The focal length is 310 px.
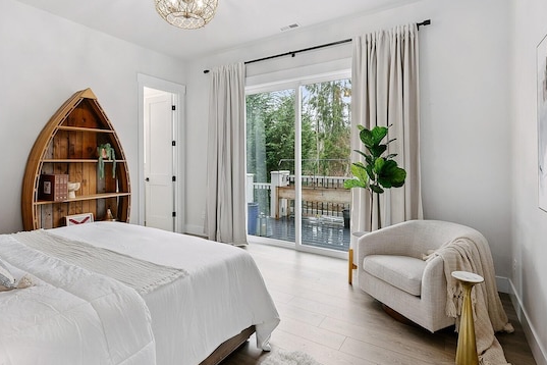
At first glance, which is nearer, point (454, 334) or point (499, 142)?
point (454, 334)

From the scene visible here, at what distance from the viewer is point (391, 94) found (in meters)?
3.30

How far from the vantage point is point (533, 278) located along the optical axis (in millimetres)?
2110

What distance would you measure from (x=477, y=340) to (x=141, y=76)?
4.63 meters

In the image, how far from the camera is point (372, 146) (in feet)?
10.1

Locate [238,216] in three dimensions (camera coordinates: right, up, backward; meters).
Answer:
(-0.50, -0.48, -4.44)

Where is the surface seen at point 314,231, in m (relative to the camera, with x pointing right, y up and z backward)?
(0.54, -0.65, -4.19)

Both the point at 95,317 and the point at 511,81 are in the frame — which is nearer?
the point at 95,317

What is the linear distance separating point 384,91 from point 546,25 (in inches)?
63.9

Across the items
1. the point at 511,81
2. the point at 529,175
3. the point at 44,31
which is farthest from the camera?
the point at 44,31

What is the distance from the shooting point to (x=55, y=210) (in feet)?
11.3

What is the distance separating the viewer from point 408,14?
131 inches

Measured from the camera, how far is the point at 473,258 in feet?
7.13

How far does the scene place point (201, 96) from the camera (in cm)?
489

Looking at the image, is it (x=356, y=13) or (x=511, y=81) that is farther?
(x=356, y=13)

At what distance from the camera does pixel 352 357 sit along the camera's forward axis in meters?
1.97

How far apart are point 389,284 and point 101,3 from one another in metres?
3.84

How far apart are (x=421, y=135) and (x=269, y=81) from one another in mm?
2067

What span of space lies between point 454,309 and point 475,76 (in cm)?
222

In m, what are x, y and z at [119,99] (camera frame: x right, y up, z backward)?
(-2.07, 1.12, -4.10)

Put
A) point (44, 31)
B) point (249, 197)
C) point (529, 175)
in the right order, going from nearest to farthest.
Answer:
point (529, 175), point (44, 31), point (249, 197)

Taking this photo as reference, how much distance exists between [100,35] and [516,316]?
5.18 m

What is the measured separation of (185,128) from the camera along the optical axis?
5.06m
